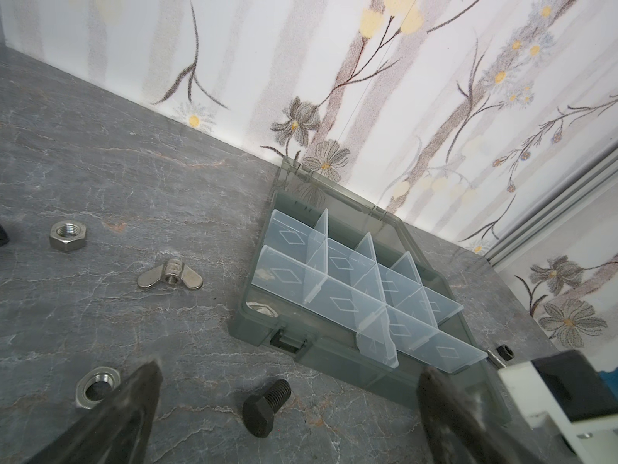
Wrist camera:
- the black screw at x=260, y=406 vs the silver nut at x=67, y=231 nearest fingers: the black screw
